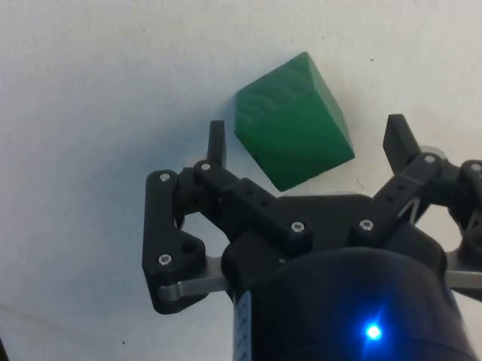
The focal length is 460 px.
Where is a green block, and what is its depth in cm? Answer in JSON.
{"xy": [291, 128], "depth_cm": 24.3}
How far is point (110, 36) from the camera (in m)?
0.266
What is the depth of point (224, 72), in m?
0.278
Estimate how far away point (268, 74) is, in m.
0.275
